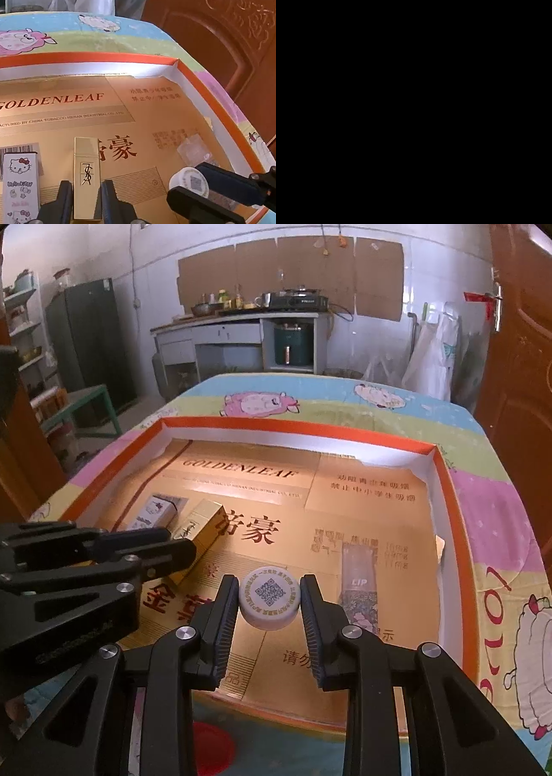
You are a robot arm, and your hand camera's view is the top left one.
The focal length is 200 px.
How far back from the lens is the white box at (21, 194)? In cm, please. 9.9 cm.
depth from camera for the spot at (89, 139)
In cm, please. 14.0 cm.
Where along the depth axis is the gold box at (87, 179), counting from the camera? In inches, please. 4.7 in.
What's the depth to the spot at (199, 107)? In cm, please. 25.7 cm.
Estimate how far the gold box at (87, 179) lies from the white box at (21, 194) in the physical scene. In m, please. 0.044 m.
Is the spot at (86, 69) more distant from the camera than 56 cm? No.
